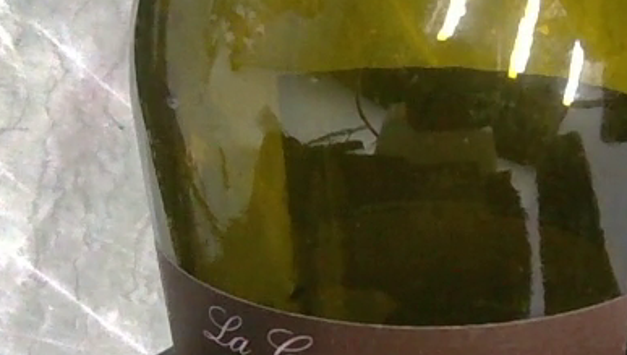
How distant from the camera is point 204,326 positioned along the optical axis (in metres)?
0.081

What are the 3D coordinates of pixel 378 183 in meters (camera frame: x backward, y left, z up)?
(-0.067, -0.006, -0.001)

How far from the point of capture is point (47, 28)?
20.4 cm

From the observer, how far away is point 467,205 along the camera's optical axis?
0.218 ft

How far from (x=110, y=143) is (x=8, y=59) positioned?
31 mm

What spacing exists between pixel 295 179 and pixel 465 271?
1.9 cm

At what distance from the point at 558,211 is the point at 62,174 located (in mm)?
170

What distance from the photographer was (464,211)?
6.6 centimetres

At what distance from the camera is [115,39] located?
8.16 inches

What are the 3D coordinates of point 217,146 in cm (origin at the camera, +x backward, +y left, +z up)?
(-7.4, 0.9, 0.3)

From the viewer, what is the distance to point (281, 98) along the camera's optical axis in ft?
0.229

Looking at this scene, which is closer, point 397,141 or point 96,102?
point 397,141

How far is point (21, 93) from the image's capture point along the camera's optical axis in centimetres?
20.6

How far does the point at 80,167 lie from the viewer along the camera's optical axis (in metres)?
0.211

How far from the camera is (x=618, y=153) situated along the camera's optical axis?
6.8cm

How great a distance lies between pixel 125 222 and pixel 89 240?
0.011 metres

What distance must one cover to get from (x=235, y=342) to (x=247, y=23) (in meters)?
0.033

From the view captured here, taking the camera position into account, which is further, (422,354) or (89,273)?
(89,273)

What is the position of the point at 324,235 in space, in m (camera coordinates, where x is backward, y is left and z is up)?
(-0.070, -0.001, -0.006)

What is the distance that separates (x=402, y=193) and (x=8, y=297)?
0.574 ft

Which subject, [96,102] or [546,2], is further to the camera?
[96,102]
